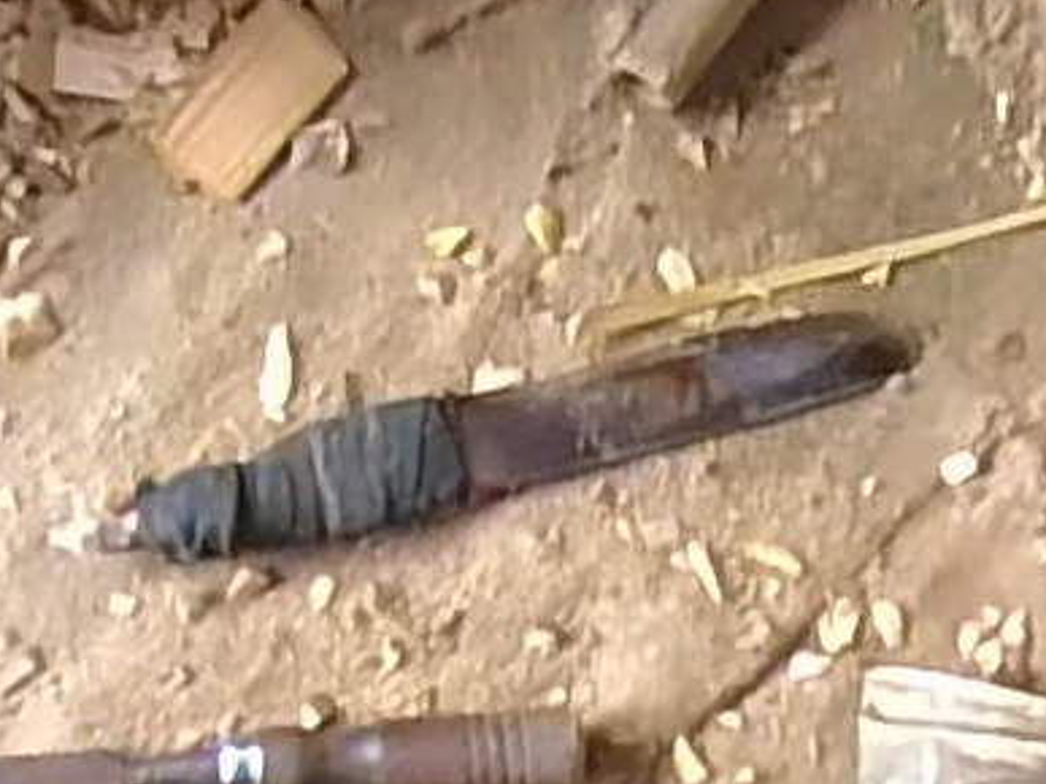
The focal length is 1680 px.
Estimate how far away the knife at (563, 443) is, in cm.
54.4
